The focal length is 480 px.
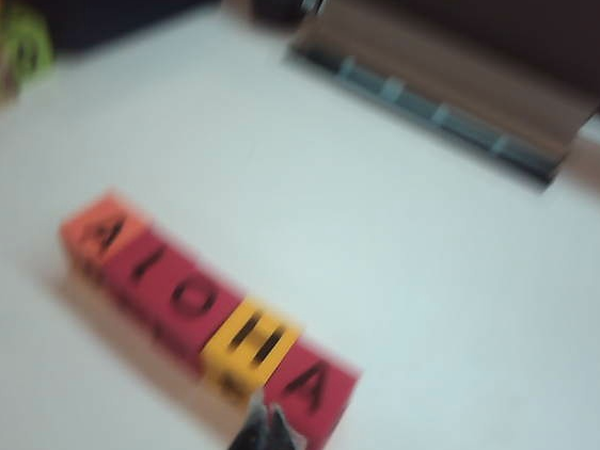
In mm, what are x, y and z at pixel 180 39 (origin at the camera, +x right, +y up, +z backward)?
(-156, 243, -649)

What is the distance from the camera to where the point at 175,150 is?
51.7 centimetres

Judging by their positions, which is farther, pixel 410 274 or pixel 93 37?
pixel 93 37

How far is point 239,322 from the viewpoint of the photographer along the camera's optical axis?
333mm

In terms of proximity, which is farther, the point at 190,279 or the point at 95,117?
the point at 95,117

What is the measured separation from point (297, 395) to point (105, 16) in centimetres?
50.5

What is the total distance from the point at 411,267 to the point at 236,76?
332 mm

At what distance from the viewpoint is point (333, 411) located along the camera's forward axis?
302 millimetres

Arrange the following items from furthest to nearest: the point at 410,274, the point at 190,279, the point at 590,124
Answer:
the point at 590,124 > the point at 410,274 > the point at 190,279

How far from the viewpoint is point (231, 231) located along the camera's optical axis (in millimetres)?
455

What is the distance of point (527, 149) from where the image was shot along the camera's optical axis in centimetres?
57.2

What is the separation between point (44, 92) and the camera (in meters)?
0.557

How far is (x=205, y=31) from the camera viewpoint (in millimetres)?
667

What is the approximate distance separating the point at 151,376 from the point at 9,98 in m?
0.363

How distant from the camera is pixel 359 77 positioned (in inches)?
24.89

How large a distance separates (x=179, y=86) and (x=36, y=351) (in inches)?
13.50

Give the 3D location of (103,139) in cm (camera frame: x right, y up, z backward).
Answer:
(-20.6, 9.0, -51.8)

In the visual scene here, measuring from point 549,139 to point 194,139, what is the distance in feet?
1.364

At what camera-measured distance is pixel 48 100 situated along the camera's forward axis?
548 millimetres

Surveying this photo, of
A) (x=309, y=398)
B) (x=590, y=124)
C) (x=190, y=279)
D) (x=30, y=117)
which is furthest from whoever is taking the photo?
(x=590, y=124)

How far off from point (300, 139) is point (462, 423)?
0.333 meters

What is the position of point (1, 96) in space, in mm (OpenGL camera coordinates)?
(-315, 136, -525)
